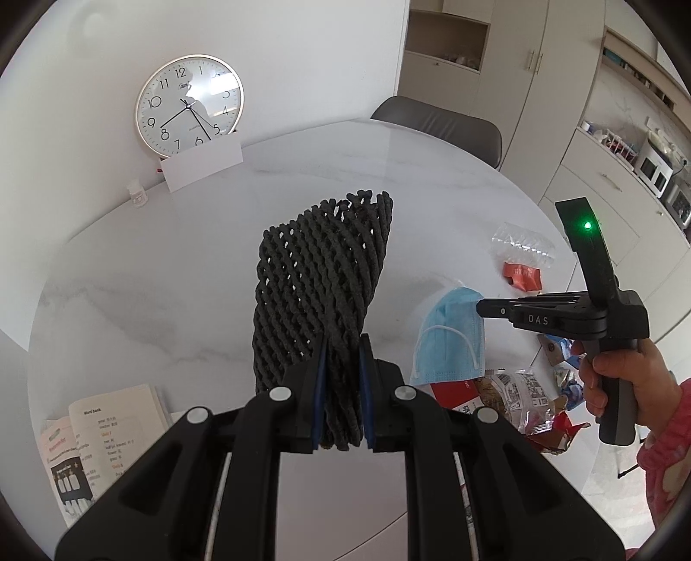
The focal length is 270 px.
**Question:** closer one? the spot at <188, 104> / the spot at <159, 376>
**Answer:** Looks like the spot at <159, 376>.

**Question:** depth from camera for the spot at <560, 346>
**Answer:** It's 0.287 m away.

**Question:** Which is farther from the spot the photo was taken from, the spot at <179, 217> or the spot at <356, 105>?
**Answer:** The spot at <356, 105> sits farther back.

**Question:** What's the camera's distance to the spot at <518, 200>?
**Answer:** The depth is 0.560 m.

**Question:** The spot at <356, 105> to the spot at <188, 104>, how far?
**Answer:** Just about 0.556 m.

